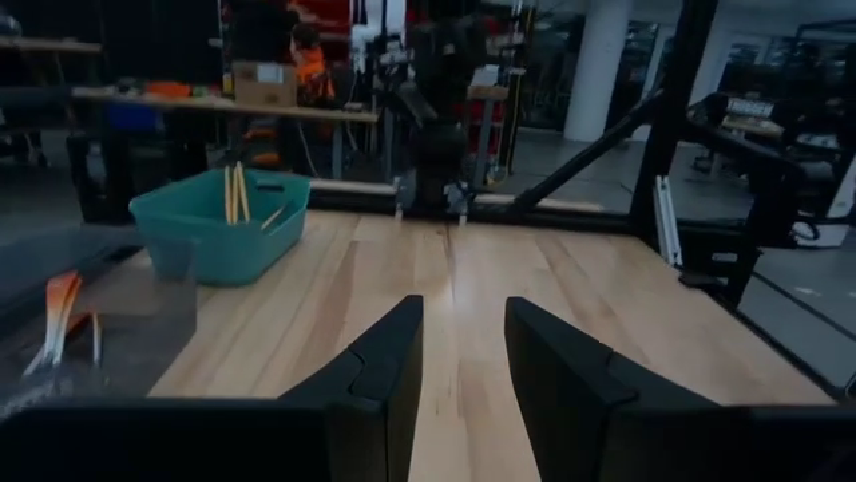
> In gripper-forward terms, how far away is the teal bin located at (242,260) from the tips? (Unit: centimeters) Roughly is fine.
33 centimeters
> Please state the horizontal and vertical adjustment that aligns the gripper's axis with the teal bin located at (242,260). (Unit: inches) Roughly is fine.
left 8 inches, down 5 inches
